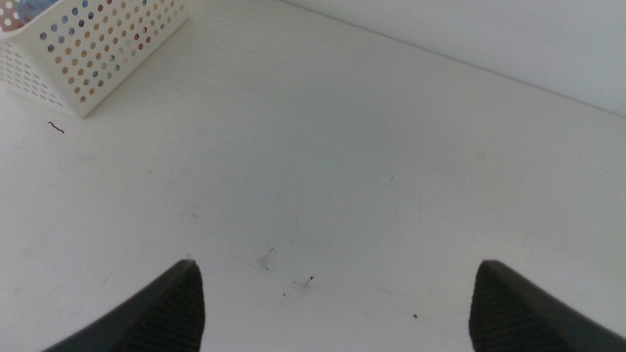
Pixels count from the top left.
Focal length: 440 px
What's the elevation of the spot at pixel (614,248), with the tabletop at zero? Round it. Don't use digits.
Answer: Zero centimetres.
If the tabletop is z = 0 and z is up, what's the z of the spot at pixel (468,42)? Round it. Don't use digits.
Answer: Four centimetres.
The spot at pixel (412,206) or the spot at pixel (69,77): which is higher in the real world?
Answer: The spot at pixel (69,77).
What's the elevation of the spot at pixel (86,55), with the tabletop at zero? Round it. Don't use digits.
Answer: Seven centimetres.
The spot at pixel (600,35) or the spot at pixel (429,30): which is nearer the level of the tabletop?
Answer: The spot at pixel (429,30).
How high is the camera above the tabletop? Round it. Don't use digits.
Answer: Forty centimetres.
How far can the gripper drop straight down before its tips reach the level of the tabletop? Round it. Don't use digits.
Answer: Twenty-nine centimetres.
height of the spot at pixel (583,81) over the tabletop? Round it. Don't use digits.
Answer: Four centimetres.
